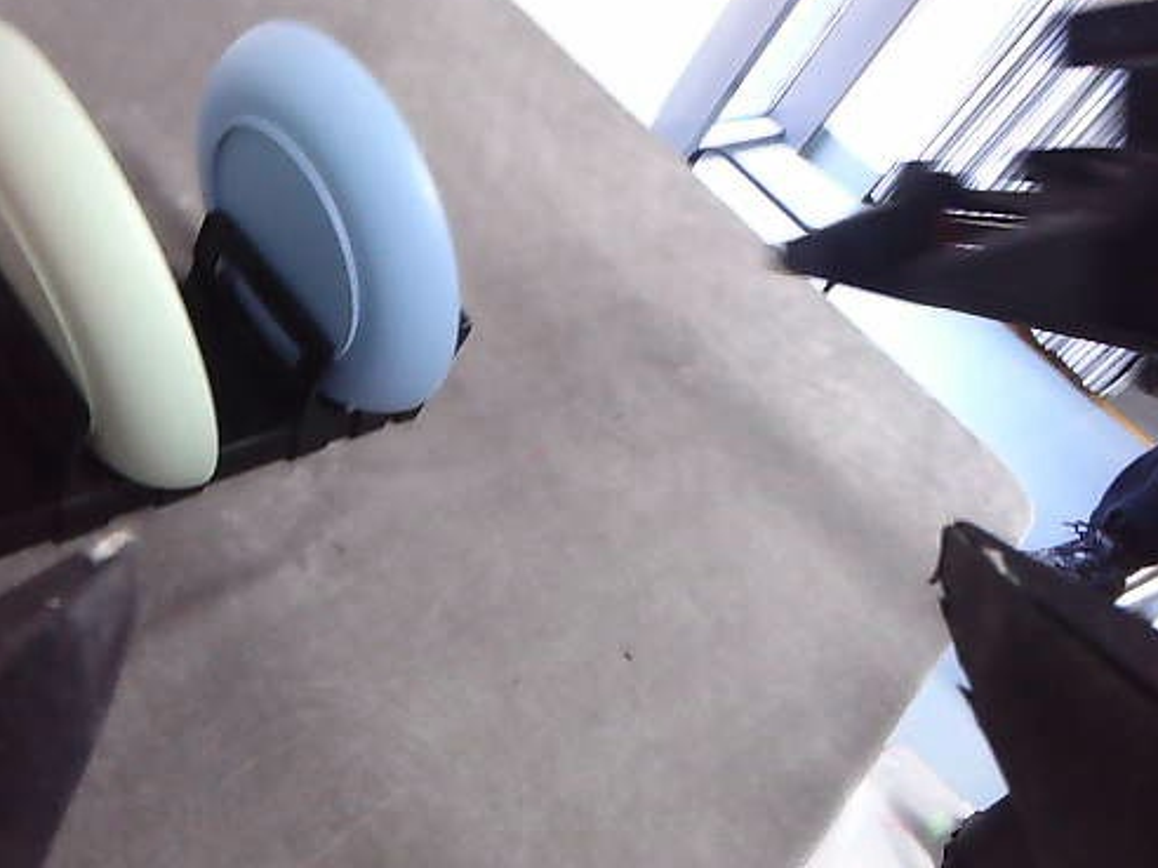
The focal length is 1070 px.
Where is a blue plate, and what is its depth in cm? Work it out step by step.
Position in the image: (311, 156)
Edge pixels: (234, 43), (440, 382)
Size in pixels = sqrt((440 - 234)^2 + (382 - 43)^2) = 397 px
Physical size: about 18.4 cm
Distance = focal length * physical size / size in pixels = 1070 * 18.4 / 397 = 49.6 cm
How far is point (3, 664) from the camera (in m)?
0.096
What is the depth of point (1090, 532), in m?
2.240
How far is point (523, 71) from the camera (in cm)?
105.1
